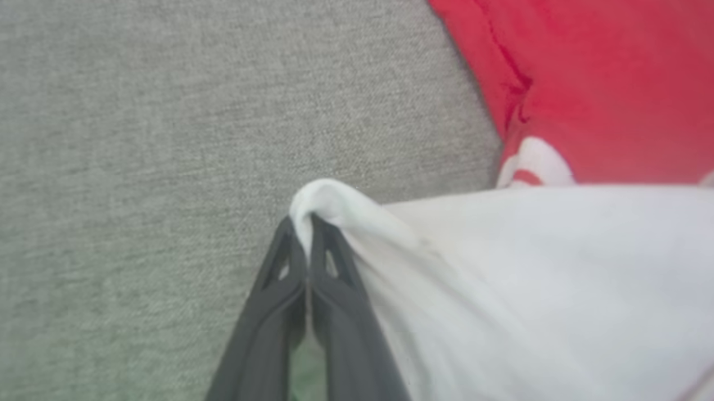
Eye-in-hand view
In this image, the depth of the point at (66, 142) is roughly 10.4 cm.
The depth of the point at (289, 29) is 12.5 cm.
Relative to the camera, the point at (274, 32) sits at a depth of 12.4 cm.
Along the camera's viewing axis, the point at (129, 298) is 8.9 cm out.
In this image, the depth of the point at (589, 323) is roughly 9.5 cm.
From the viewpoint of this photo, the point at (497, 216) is 10.0 cm away.
